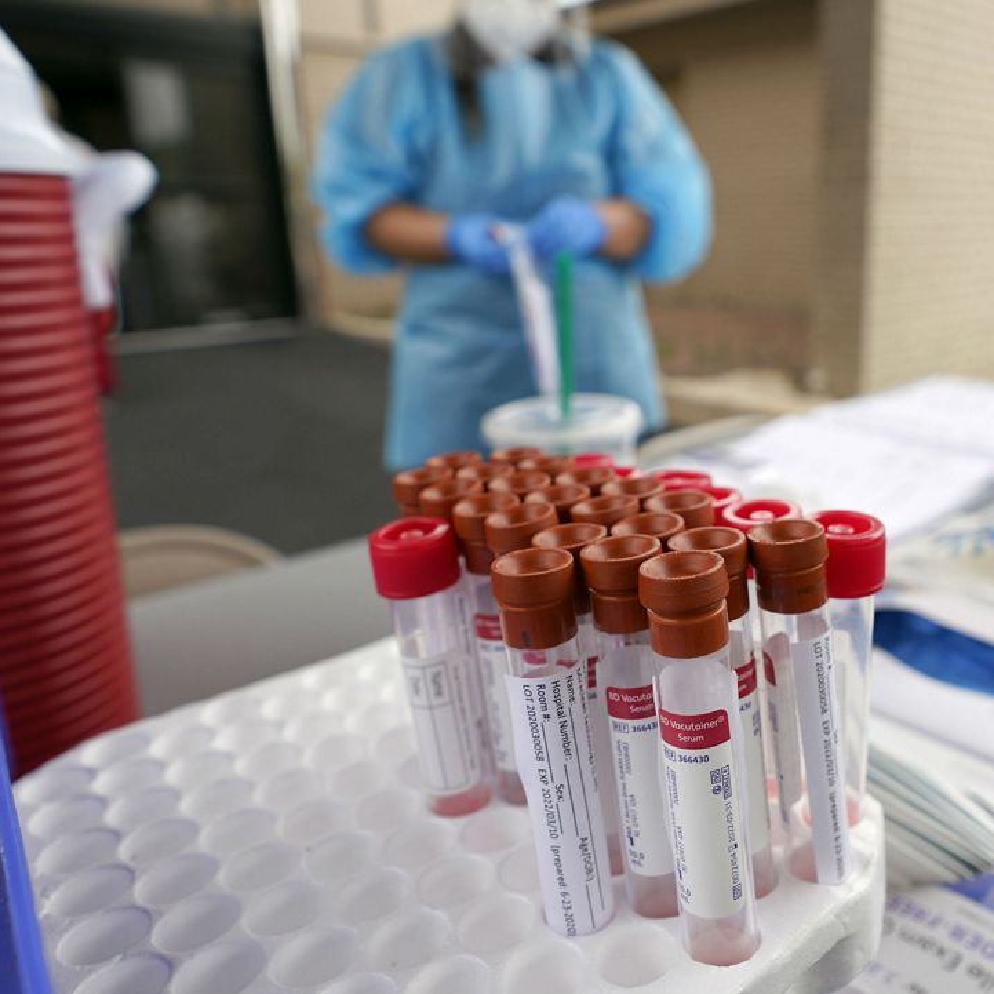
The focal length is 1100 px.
viewer distance to the brown tube stopper near 685,603 (m): 0.260
the test tube near 702,754 depth value (m): 0.264
lens-to-clear plastic cup near 572,433 distance (m): 0.559
depth at the spot at pixel 24,495 (m): 0.404
